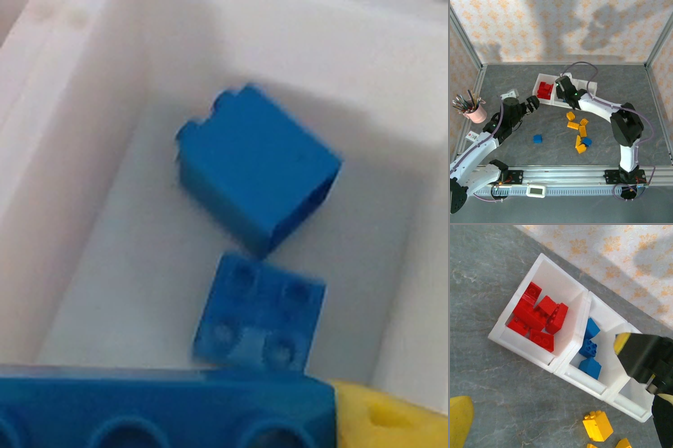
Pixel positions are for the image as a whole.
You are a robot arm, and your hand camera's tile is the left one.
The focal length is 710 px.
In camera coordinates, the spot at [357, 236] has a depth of 23.9 cm.
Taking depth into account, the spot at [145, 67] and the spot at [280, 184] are 6.1 cm apart.
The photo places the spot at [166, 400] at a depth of 7.8 cm.
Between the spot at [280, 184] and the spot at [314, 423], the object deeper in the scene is the spot at [280, 184].
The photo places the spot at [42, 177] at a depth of 17.2 cm.
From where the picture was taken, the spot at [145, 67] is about 22.8 cm away.
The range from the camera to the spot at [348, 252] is 23.7 cm.
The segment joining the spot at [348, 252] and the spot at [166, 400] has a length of 16.5 cm.
